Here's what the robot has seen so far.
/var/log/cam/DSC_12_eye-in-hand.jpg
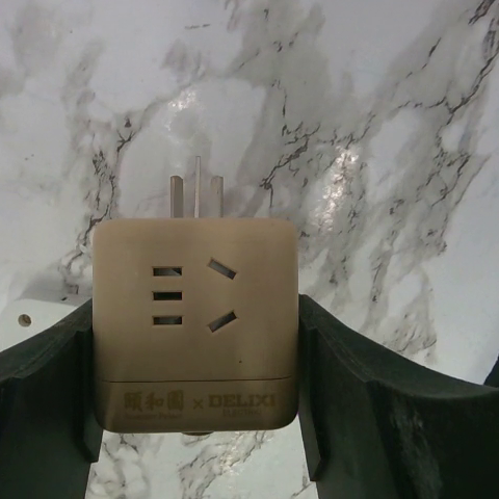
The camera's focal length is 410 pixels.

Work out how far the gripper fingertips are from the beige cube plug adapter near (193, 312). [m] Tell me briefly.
About 0.045 meters from the beige cube plug adapter near (193, 312).
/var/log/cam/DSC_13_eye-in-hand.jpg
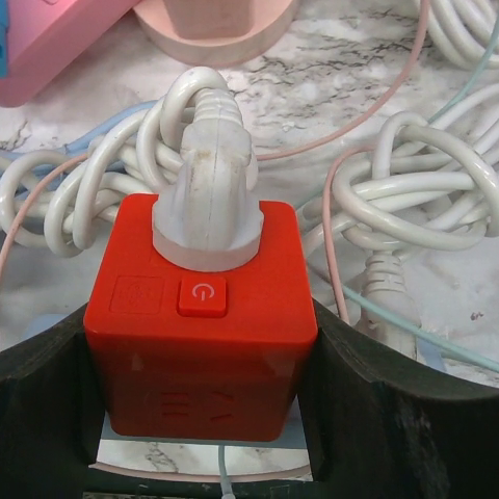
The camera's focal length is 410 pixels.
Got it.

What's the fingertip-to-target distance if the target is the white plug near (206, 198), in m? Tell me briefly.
0.059 meters away.
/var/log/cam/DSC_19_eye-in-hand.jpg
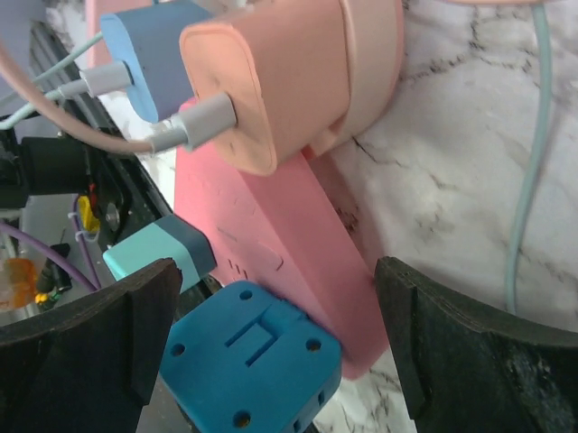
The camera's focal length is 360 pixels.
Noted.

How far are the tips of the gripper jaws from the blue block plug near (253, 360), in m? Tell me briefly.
Estimated at 0.038 meters.
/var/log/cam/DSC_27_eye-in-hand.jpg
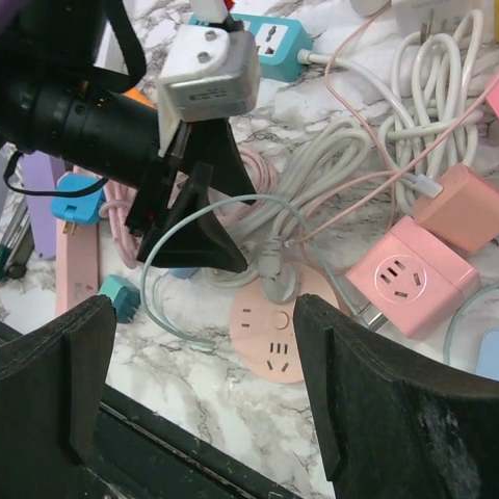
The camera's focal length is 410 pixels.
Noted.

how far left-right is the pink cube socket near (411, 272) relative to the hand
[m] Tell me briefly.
0.129 meters to the right, approximately.
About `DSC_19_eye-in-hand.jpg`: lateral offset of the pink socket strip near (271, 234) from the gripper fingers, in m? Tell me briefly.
Roughly 0.002 meters to the left.
